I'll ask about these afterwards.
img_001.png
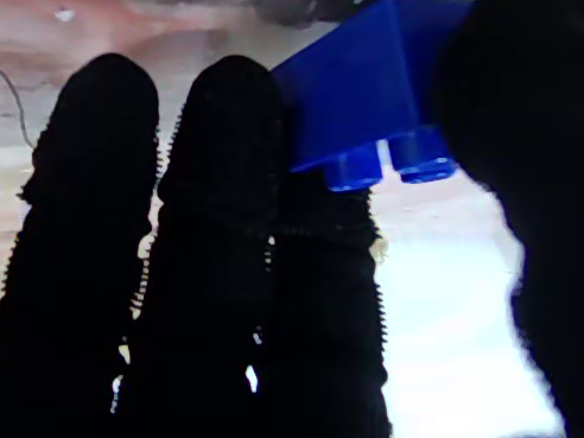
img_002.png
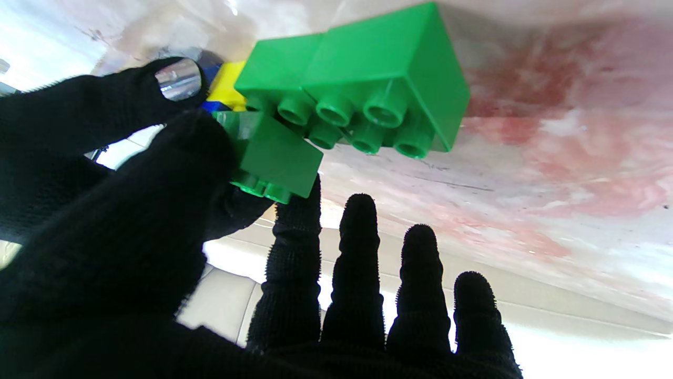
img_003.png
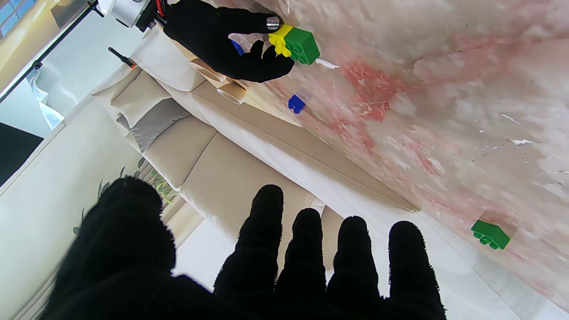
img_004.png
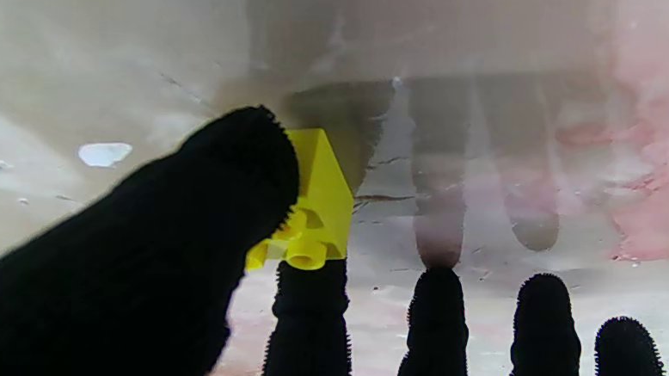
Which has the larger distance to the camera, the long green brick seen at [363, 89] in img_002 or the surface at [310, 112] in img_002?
the surface at [310, 112] in img_002
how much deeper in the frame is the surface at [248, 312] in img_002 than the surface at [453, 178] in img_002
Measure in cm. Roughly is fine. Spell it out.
thirty-six centimetres
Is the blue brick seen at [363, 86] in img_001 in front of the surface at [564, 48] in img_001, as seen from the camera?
no
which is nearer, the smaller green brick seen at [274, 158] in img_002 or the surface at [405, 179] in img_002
the smaller green brick seen at [274, 158] in img_002
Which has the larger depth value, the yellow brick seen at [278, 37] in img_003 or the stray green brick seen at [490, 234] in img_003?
the stray green brick
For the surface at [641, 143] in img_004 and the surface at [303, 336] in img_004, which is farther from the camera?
the surface at [303, 336] in img_004
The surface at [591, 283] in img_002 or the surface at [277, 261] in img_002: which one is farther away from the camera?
the surface at [591, 283] in img_002
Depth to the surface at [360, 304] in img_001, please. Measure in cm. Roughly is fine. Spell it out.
twelve centimetres
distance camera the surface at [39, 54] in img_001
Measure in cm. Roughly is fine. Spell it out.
eleven centimetres
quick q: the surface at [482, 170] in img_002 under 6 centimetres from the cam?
no
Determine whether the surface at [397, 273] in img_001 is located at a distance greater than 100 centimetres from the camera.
no
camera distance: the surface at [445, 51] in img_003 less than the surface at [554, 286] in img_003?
yes
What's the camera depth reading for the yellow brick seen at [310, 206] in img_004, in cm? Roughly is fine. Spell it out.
eleven centimetres
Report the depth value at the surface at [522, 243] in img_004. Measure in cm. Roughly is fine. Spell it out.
fifteen centimetres
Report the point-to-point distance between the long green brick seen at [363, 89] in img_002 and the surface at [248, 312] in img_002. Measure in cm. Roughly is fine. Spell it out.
fifty-three centimetres
